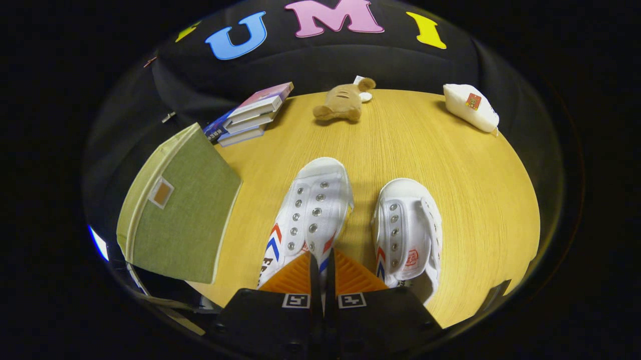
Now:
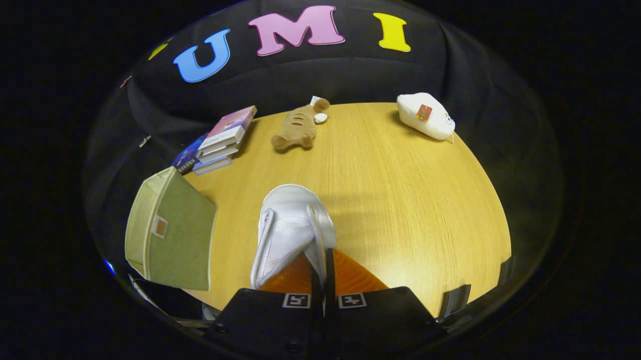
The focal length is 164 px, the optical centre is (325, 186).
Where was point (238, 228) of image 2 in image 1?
[263, 205]
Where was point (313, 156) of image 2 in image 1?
[360, 130]
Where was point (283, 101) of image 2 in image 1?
[322, 82]
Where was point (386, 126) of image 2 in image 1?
[433, 112]
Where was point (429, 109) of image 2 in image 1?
[479, 98]
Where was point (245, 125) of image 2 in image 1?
[282, 97]
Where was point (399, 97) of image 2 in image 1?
[446, 85]
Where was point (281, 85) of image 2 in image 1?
[321, 65]
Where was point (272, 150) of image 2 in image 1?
[312, 122]
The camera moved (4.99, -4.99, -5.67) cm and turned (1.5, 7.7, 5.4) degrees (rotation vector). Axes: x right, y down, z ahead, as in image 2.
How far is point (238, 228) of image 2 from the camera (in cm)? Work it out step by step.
Same point in image 1: (263, 205)
Lens distortion: too large to triangulate
Depth ≈ 31.6 cm
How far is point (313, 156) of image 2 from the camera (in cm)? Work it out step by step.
Same point in image 1: (360, 130)
Lens distortion: too large to triangulate
Depth ≈ 41.1 cm
